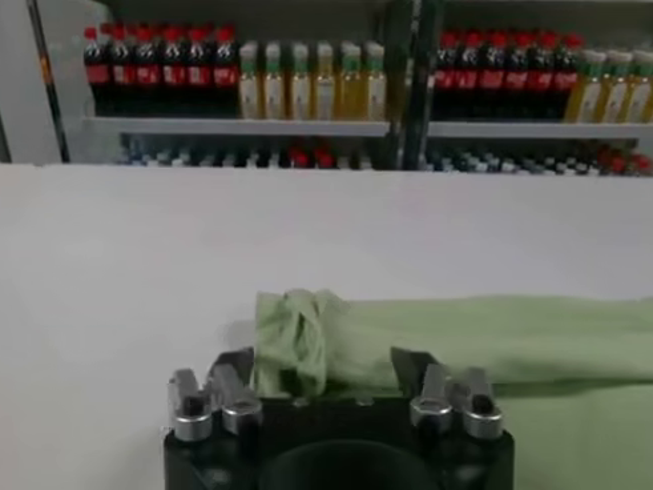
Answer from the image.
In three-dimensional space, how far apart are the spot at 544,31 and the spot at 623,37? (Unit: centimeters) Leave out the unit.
31.2

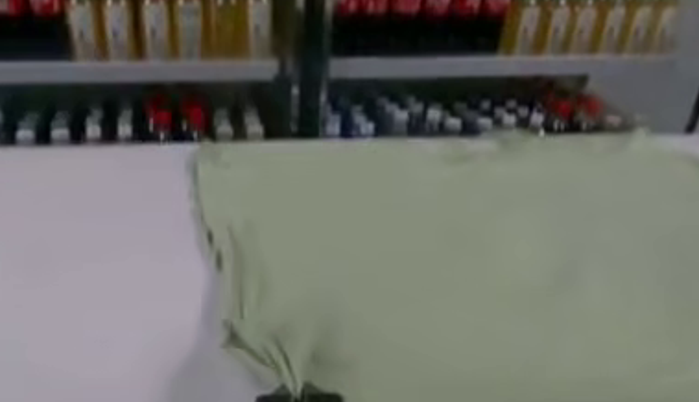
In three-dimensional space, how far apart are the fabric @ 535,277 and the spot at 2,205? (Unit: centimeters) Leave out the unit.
42.0

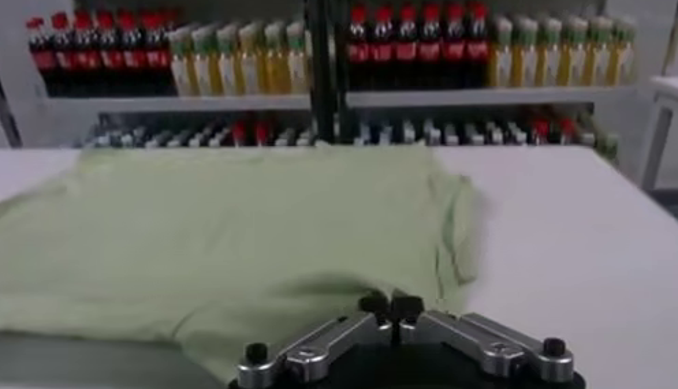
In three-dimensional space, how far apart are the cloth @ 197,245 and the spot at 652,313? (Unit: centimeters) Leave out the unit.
41.6

